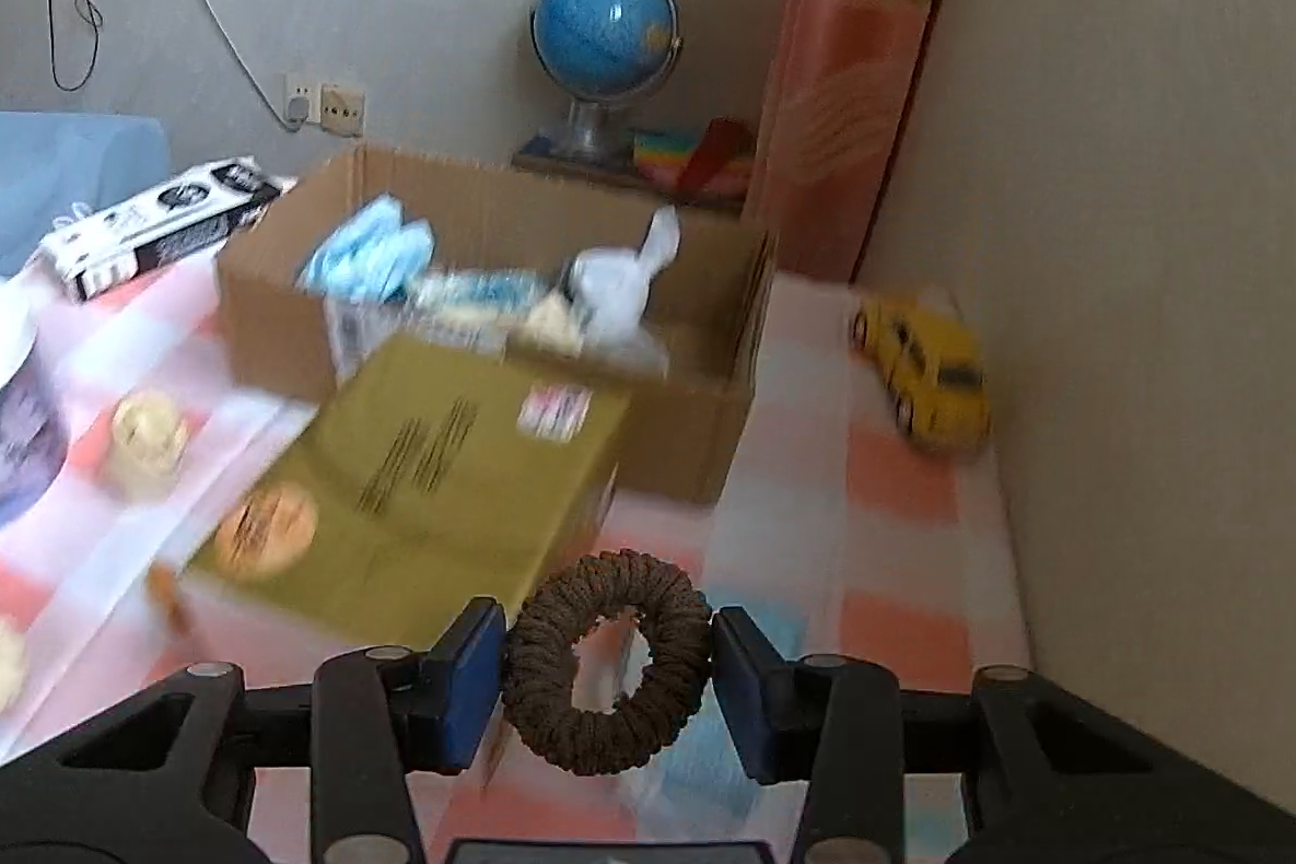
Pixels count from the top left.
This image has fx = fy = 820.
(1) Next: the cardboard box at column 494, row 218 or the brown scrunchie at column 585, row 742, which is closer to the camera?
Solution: the brown scrunchie
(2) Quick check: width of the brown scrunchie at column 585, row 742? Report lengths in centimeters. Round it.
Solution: around 3 cm
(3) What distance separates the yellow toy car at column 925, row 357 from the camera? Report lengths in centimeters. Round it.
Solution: around 39 cm
